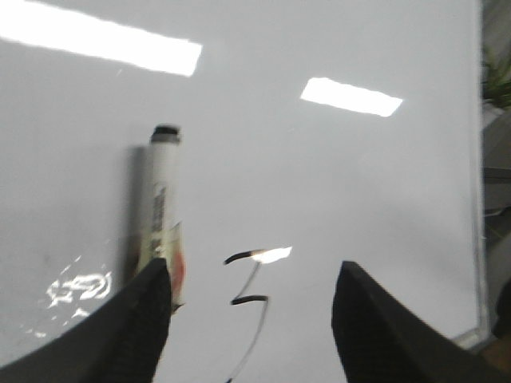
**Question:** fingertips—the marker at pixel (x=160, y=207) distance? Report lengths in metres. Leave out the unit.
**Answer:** 0.091

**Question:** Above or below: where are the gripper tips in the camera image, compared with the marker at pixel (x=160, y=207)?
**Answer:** below

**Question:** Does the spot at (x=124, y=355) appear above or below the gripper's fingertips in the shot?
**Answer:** below

